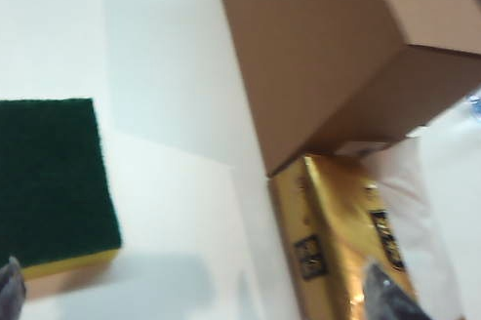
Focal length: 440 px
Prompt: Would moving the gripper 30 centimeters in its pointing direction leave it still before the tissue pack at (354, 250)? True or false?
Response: false

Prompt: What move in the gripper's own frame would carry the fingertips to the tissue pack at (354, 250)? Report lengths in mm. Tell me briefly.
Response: Move 85 millimeters right, 142 millimeters down and 141 millimeters forward.

